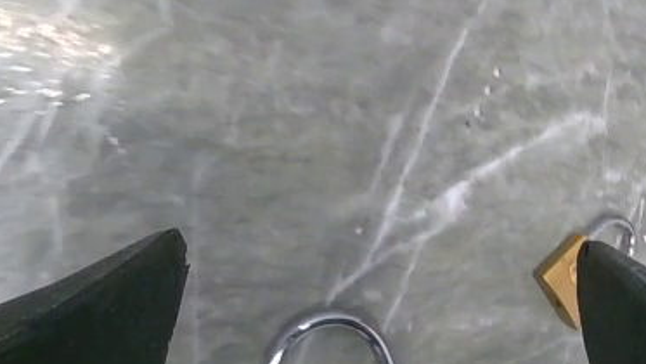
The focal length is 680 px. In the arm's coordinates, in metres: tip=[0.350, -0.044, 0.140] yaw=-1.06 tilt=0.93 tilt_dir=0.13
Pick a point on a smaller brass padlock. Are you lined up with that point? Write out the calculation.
Smaller brass padlock: pixel (562, 276)
Going straight down, the gripper lands at: (246, 203)
Error right in the picture ≈ 0.147 m
Error up in the picture ≈ -0.039 m
Picture right, in the arm's axes = (cos(yaw), sin(yaw)) = (cos(-1.06), sin(-1.06)) = (0.489, -0.872)
Picture up, in the arm's axes = (-sin(yaw), cos(yaw)) = (0.872, 0.489)
Move = error right × picture right + error up × picture up = 0.147 × (0.489, -0.872) + (-0.039) × (0.872, 0.489) = (0.038, -0.147) m
Goal = tip + move = (0.350, -0.044) + (0.038, -0.147) = (0.388, -0.191) m
Distance to move = √(0.038² + (-0.147)²) = 0.152 m
Lined up (within 0.02 m)? 0.152 ≥ 0.02, so no
